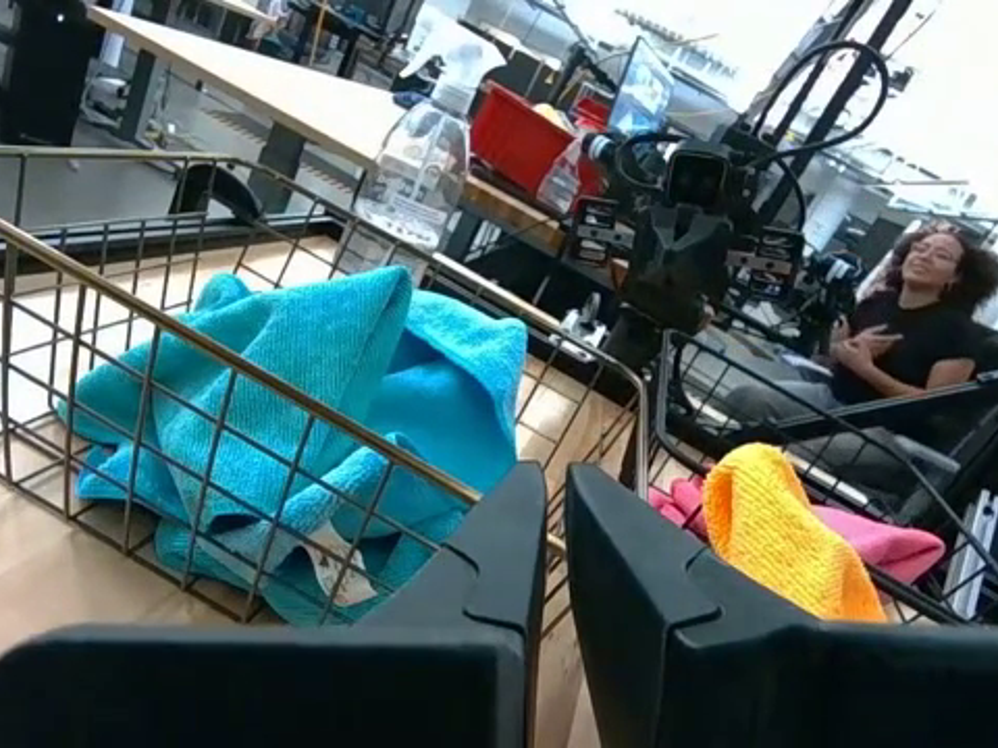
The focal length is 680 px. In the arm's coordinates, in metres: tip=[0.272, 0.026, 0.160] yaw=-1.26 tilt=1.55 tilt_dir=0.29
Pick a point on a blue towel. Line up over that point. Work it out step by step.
Blue towel: pixel (385, 350)
Spot straight below the gripper: below the picture
Gap right in the picture ≈ -0.037 m
Gap up in the picture ≈ 0.204 m
Picture right, in the arm's axes = (cos(yaw), sin(yaw)) = (cos(-1.26), sin(-1.26)) = (0.306, -0.952)
Picture up, in the arm's axes = (-sin(yaw), cos(yaw)) = (0.952, 0.306)
Move = gap right × picture right + gap up × picture up = -0.037 × (0.306, -0.952) + 0.204 × (0.952, 0.306) = (0.183, 0.098) m
Goal = tip + move = (0.272, 0.026) + (0.183, 0.098) = (0.455, 0.124) m
Length of the move = √(0.183² + 0.098²) = 0.208 m
Lined up to begin with (within 0.02 m)? 0.208 ≥ 0.02, so no
